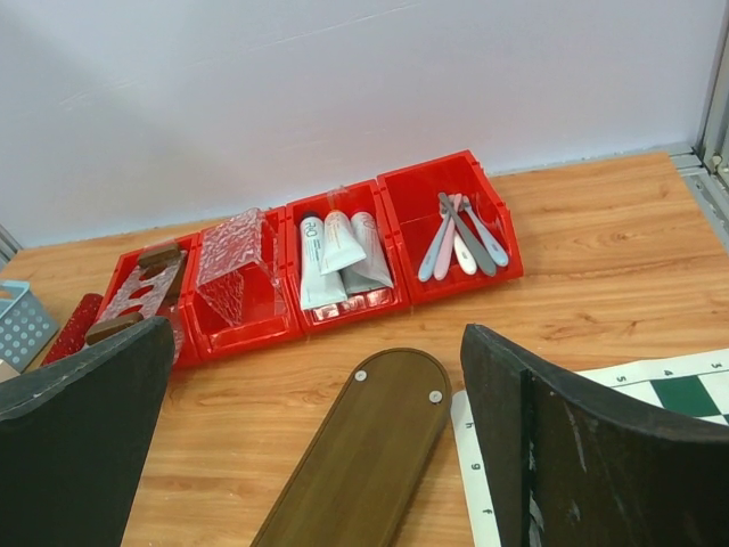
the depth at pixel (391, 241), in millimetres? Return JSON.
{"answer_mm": 528}
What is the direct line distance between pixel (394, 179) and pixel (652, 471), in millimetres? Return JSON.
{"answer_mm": 572}
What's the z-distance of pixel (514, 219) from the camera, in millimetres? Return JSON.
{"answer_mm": 618}
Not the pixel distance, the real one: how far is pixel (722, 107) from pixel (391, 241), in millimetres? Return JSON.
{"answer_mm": 443}
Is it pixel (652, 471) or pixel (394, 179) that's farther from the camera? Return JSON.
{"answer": "pixel (394, 179)"}
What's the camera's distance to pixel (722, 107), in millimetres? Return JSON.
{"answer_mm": 610}
